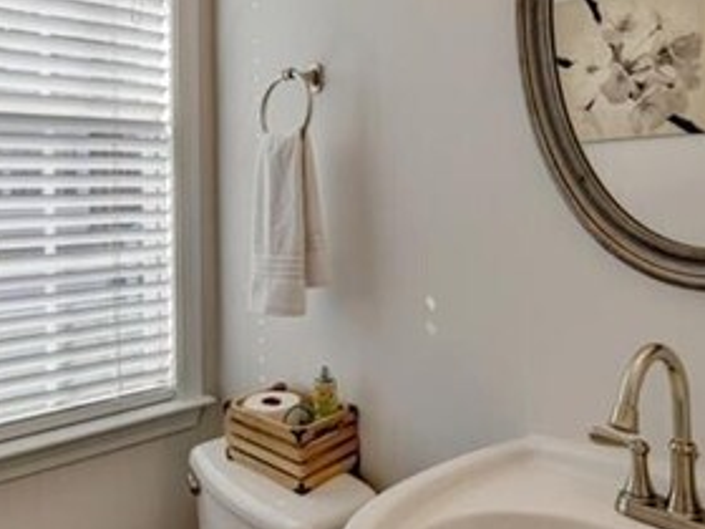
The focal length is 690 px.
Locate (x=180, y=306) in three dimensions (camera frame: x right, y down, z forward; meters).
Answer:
(-0.45, 0.10, 1.76)

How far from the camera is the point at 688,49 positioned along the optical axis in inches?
35.8

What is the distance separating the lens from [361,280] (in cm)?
138

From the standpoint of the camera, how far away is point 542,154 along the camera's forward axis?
1062 millimetres

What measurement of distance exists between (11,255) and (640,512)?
125 centimetres

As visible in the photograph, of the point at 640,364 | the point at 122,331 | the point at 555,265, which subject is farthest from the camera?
the point at 122,331

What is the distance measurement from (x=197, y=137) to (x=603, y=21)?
1.05 meters

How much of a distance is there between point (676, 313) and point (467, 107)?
444mm

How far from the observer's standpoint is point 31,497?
151 cm

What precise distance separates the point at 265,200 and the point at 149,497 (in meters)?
0.81

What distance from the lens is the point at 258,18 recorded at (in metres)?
1.56

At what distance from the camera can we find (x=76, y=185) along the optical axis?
1533 millimetres

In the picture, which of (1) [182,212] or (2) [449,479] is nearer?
(2) [449,479]

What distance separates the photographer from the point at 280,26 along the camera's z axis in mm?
1497

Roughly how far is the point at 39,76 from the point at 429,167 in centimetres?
90

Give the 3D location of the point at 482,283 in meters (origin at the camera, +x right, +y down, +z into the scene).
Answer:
(0.21, 0.02, 1.18)

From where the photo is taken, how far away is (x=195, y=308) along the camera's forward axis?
69.4 inches

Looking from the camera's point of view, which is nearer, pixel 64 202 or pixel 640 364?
pixel 640 364

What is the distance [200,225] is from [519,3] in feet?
3.26

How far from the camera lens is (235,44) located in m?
1.65

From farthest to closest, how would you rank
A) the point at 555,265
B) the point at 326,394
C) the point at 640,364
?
the point at 326,394 > the point at 555,265 > the point at 640,364

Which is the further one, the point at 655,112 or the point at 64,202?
the point at 64,202

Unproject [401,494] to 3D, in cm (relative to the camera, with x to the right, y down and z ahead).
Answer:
(6, 29, 95)
